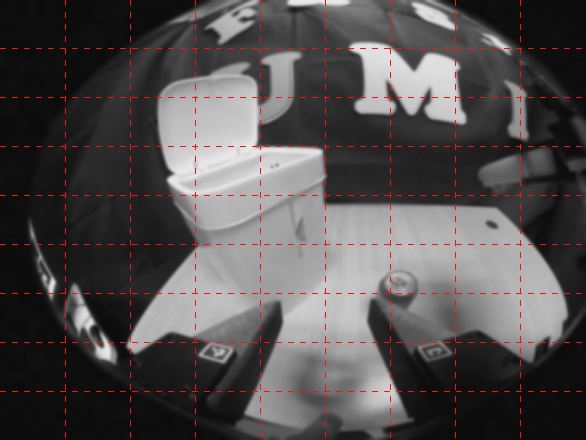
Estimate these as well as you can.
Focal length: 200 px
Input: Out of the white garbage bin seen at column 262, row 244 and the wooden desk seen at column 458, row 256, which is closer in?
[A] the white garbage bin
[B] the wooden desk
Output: A
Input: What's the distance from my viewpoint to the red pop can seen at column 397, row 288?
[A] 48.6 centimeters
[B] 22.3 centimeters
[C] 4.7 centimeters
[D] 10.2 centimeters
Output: B
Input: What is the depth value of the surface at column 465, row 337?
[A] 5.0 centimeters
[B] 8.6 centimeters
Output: A
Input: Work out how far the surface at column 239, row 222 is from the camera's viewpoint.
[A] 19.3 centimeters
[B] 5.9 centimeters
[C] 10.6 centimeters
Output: A
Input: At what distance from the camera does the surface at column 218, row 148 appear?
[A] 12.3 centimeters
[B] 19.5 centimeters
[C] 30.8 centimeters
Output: C
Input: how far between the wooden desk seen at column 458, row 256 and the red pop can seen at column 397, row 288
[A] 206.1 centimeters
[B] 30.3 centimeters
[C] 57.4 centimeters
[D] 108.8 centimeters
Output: B
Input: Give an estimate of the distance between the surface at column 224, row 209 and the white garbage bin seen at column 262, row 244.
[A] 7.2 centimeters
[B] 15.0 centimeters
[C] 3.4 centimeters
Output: A
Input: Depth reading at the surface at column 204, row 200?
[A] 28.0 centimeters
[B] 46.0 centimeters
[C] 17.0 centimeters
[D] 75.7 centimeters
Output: C
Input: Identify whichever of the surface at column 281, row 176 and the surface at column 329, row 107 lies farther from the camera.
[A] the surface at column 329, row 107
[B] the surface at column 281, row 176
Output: A
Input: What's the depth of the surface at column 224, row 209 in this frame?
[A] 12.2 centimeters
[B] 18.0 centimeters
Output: B
